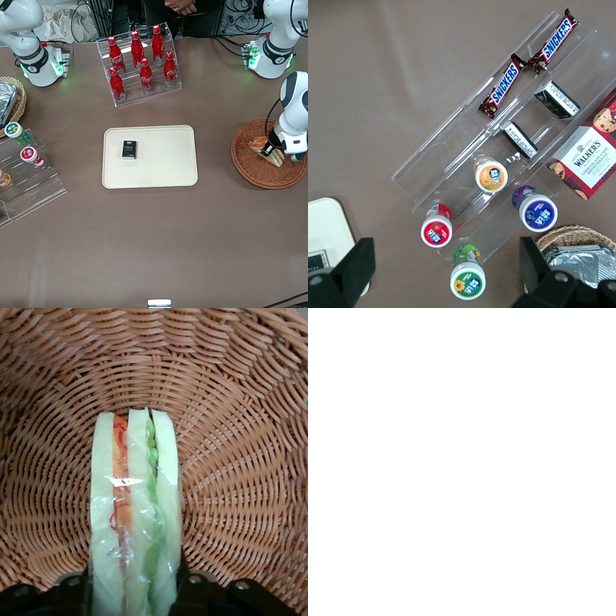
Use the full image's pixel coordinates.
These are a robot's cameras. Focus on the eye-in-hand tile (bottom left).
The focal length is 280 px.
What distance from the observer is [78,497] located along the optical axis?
21.2 centimetres

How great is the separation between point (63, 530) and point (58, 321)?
5.61 inches

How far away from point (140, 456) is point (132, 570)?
0.191 ft

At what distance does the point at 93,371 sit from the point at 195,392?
0.072 meters

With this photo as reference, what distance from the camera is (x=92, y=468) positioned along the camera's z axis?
149mm

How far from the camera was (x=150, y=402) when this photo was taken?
0.198 meters

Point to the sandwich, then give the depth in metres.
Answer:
(136, 498), 0.140 metres

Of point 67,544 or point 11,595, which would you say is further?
point 67,544

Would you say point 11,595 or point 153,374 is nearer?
point 11,595

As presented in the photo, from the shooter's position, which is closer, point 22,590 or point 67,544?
point 22,590

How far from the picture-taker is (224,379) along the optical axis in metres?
0.190

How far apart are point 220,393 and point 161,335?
56 millimetres

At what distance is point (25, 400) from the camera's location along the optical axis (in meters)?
0.200

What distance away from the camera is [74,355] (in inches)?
7.49

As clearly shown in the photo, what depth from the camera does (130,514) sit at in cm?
13.7

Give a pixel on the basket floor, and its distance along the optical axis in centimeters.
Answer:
(265, 435), 19.4 centimeters

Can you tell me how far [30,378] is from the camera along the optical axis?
0.191 m

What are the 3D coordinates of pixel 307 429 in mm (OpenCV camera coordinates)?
(99, -21, 171)

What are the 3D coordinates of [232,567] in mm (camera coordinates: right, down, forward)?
(62, 83, 211)
